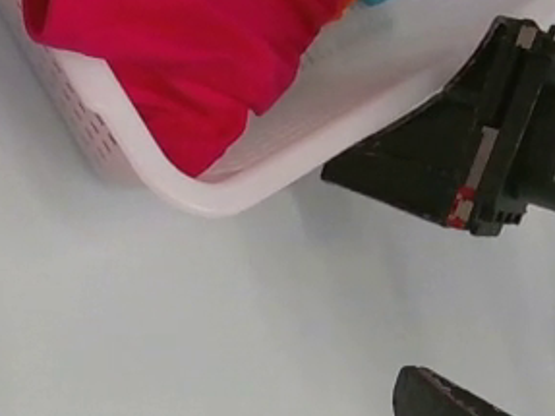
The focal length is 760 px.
Q1. How far away does the point at [333, 293] sit from the point where this was shot? Use mm.
A1. 461 millimetres.

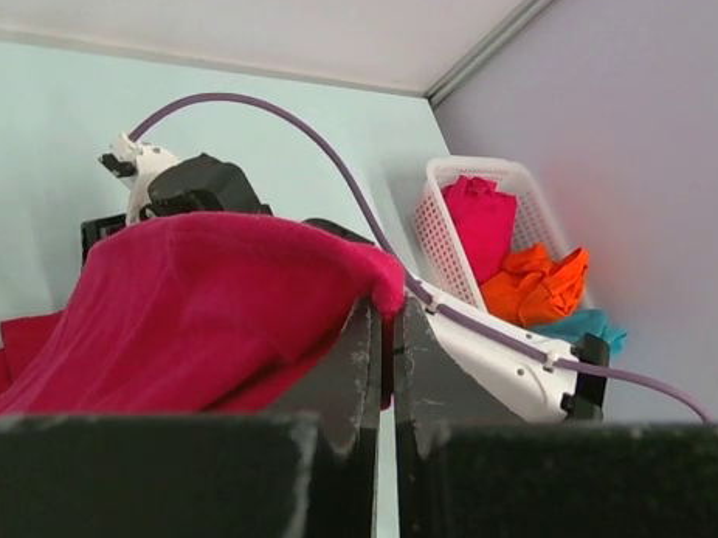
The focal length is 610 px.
Q2. How far away does the point at [41, 149] sit from the point where this was shot? Use mm.
A2. 665 millimetres.

